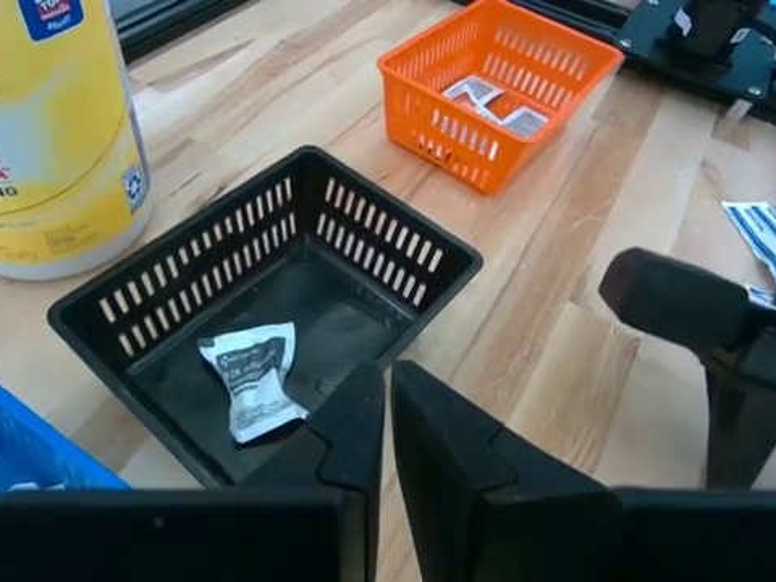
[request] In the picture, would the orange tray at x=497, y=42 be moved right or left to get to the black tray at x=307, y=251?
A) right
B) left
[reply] B
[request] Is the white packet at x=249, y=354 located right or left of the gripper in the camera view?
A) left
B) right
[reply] A
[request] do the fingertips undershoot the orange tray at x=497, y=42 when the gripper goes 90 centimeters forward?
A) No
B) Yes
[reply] A
